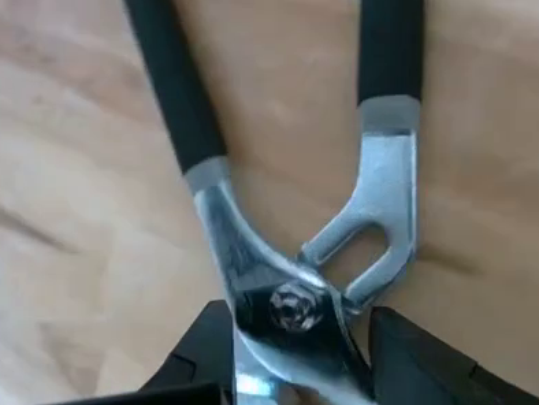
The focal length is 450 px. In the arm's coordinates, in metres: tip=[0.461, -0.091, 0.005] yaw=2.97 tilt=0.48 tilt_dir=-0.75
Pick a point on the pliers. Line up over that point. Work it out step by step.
Pliers: pixel (298, 305)
Spot straight below the gripper: (341, 328)
Offset right in the image ~ -0.011 m
Offset up in the image ~ 0.005 m
Image right, in the arm's axes = (cos(yaw), sin(yaw)) = (cos(2.97), sin(2.97)) = (-0.985, 0.171)
Image up, in the arm's axes = (-sin(yaw), cos(yaw)) = (-0.171, -0.985)
Move = offset right * image right + offset up * image up = -0.011 * (-0.985, 0.171) + 0.005 * (-0.171, -0.985) = (0.010, -0.007) m
Target = tip + move = (0.461, -0.091) + (0.010, -0.007) = (0.471, -0.098) m
Distance to move = sqrt(0.010**2 + (-0.007)**2) = 0.012 m
Lined up to begin with (within 0.02 m)? 0.012 < 0.02, so yes
